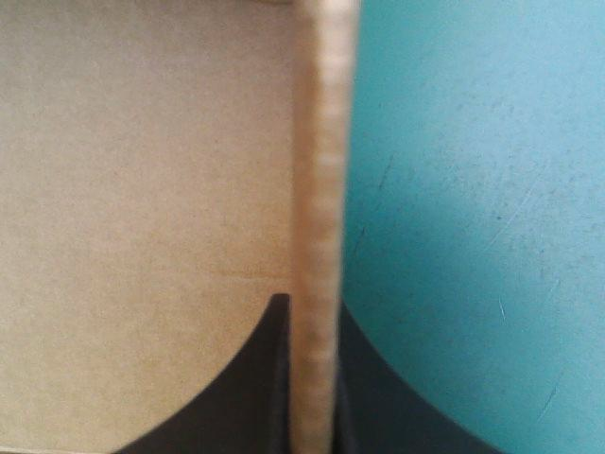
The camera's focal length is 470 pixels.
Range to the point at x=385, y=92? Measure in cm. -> The point at x=385, y=92 sits about 33.0 cm away.
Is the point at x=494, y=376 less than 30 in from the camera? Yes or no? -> Yes
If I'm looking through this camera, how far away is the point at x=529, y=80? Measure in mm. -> That's 295 mm.
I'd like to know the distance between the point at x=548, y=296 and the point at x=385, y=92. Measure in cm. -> I get 16.8 cm.
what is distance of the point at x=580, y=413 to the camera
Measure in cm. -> The depth is 26.8 cm.
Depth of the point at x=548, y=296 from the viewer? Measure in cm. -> Looks like 28.0 cm.
